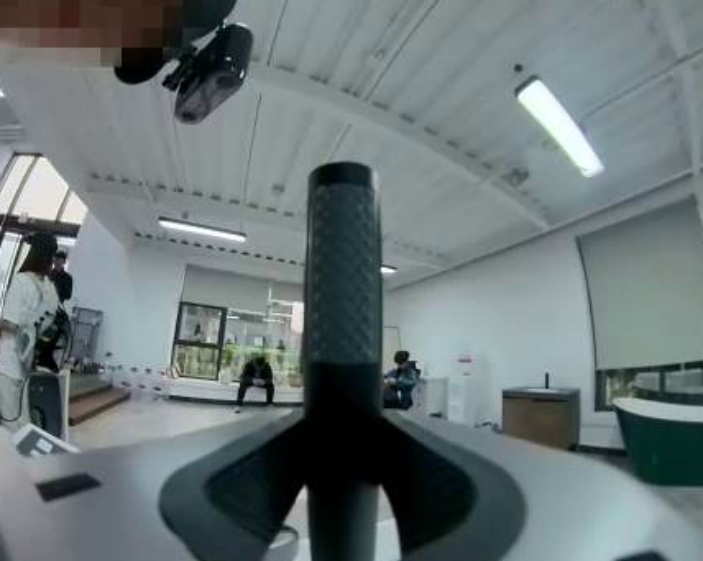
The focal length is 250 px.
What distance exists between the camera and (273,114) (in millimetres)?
1650

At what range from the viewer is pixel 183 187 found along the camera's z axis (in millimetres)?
2463

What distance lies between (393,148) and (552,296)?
2553mm

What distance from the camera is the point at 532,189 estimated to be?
7.321 ft

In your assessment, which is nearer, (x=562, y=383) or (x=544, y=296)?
(x=562, y=383)

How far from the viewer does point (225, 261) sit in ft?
14.173

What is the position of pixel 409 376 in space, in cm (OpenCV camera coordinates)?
(84.6, 138.9, 339.4)

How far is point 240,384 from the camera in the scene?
3.681 m

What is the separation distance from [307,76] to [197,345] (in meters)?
4.408

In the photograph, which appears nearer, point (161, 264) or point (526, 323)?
point (526, 323)

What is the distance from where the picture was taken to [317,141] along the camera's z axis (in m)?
1.931

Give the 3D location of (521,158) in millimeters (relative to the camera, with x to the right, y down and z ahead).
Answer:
(1303, -945, 1584)

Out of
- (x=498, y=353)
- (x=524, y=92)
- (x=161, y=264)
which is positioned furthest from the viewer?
(x=161, y=264)

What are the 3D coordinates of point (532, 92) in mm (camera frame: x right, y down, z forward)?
(1010, -1053, 1007)

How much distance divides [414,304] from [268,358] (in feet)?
9.869

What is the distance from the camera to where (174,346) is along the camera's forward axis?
3.780m

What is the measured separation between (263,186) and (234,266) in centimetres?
239.8

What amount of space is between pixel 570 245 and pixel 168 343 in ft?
20.150

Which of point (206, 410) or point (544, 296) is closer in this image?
point (544, 296)

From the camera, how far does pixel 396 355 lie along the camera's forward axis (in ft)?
11.980

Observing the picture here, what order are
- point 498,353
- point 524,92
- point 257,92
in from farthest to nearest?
1. point 498,353
2. point 257,92
3. point 524,92

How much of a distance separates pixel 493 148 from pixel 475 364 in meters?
2.887

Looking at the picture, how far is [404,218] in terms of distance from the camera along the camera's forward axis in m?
3.058
